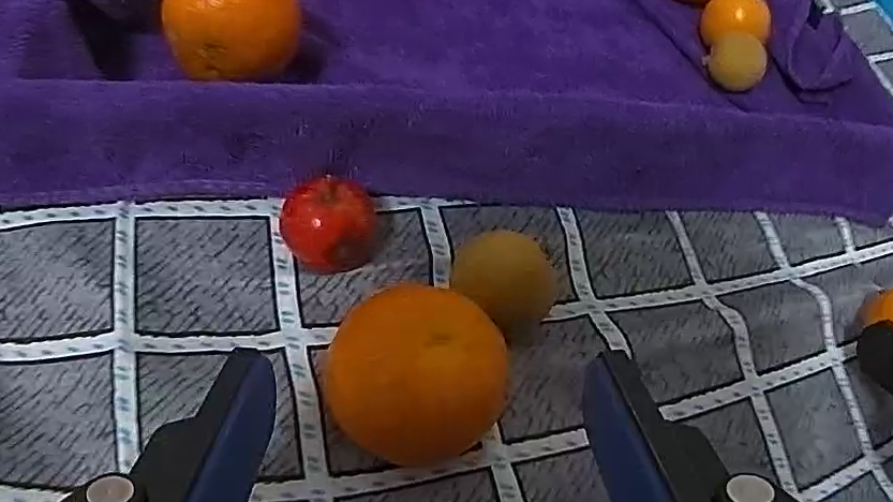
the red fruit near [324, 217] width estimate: 0.024 m.
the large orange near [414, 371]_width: 0.039 m.
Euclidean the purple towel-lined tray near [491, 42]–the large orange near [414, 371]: 0.143 m.
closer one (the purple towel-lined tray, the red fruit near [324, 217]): The red fruit.
